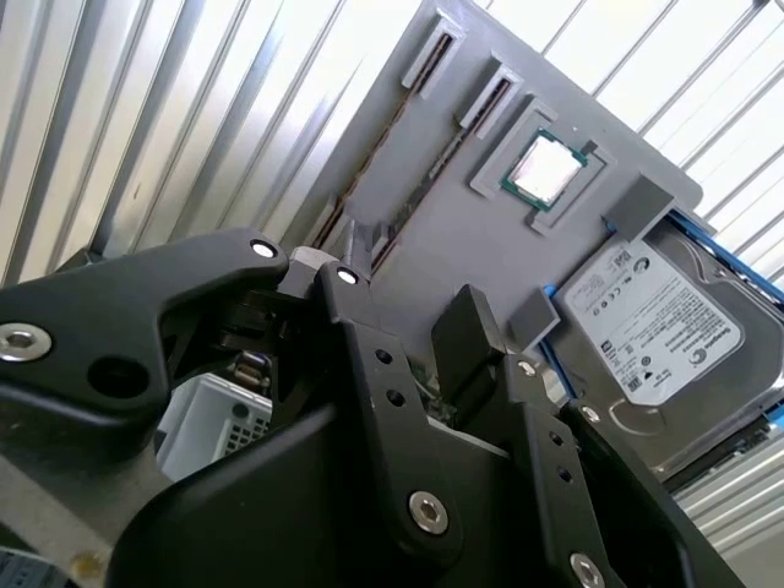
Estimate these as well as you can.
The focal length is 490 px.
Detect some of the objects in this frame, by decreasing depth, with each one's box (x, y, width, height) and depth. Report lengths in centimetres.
1. gray plastic holder: [510, 289, 51, 64], 31.2 cm
2. green CPU processor: [501, 129, 87, 82], 27.4 cm
3. gray plastic holder: [604, 175, 71, 68], 27.4 cm
4. gray plastic holder: [469, 97, 147, 139], 26.1 cm
5. silver hard drive: [550, 219, 234, 260], 23.1 cm

